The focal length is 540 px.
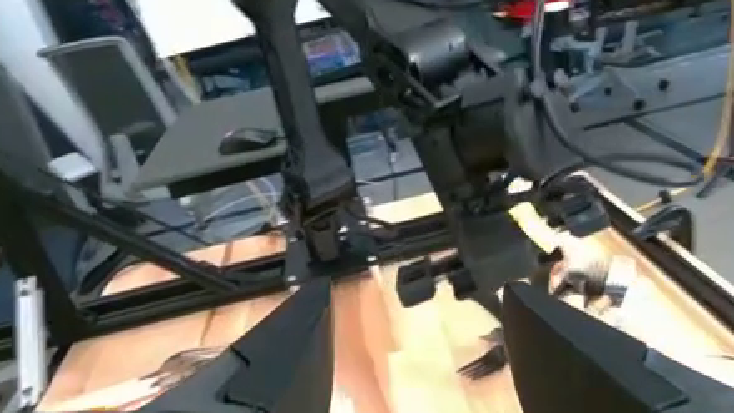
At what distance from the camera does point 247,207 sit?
295.0 cm

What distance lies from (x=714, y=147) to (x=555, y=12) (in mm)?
1179

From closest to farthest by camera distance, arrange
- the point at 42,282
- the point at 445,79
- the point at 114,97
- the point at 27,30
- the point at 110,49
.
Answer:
1. the point at 445,79
2. the point at 42,282
3. the point at 110,49
4. the point at 114,97
5. the point at 27,30

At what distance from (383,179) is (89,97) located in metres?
1.547

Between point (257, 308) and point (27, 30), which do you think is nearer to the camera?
point (257, 308)

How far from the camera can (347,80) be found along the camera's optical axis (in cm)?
110.4

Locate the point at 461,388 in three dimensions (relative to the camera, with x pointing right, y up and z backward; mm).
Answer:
(90, -172, -505)

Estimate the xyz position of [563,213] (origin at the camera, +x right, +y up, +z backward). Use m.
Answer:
(0.161, -0.006, -0.435)

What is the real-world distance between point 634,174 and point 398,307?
7.571 feet

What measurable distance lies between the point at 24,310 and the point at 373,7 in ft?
1.847

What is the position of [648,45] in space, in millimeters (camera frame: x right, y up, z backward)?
(1853, 1057, -3478)

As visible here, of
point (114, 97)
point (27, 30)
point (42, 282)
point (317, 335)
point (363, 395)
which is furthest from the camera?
point (27, 30)

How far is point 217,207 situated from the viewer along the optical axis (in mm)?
2896

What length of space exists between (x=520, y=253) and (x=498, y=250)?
0.017 m

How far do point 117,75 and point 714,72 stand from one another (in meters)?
3.597

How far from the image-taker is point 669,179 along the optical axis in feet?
8.058

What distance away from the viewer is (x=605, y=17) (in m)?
2.166

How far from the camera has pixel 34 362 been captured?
653mm

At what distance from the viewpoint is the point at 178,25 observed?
9.952ft

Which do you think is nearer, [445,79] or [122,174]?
[445,79]

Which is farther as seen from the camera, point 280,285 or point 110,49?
point 110,49

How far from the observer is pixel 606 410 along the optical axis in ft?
0.223

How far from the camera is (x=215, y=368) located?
2.65 inches
